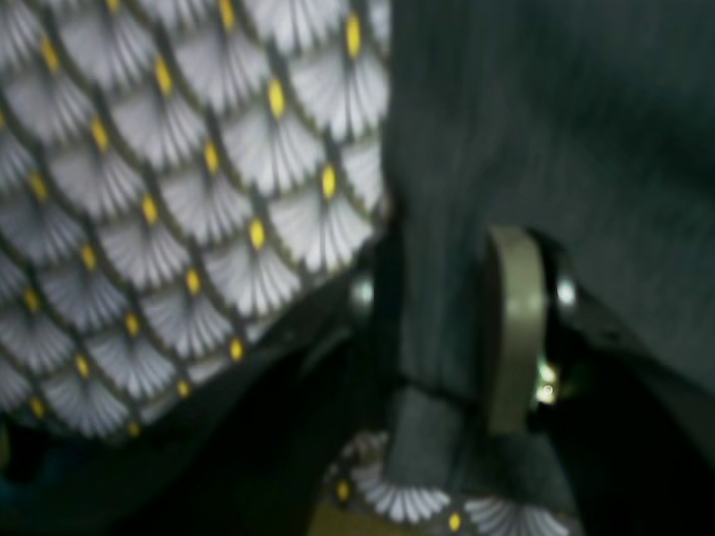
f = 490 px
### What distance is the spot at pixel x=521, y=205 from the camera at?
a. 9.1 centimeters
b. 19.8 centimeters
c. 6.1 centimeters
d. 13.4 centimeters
d

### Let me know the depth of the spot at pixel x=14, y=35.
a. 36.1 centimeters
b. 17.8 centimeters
b

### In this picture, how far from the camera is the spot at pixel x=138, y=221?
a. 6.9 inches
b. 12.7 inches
a

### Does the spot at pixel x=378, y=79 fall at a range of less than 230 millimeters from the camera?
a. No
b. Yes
b

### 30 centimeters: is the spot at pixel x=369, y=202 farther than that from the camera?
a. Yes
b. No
b

